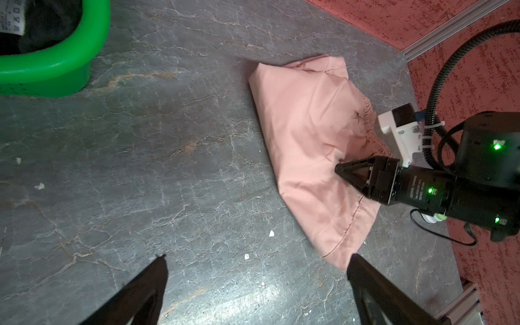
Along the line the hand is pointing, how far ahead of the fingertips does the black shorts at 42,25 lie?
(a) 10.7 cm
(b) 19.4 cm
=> (a) 10.7 cm
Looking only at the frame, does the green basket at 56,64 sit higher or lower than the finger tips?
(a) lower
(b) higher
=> (b) higher
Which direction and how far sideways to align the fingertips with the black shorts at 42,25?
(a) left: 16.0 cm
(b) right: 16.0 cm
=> (a) left: 16.0 cm
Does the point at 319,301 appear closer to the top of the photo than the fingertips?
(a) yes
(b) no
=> (b) no
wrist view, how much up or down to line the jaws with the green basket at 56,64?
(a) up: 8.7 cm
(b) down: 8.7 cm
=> (a) up: 8.7 cm
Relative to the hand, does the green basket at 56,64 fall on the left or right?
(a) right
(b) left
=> (b) left
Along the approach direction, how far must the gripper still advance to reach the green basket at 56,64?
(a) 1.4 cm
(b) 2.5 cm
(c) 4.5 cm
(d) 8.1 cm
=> (d) 8.1 cm
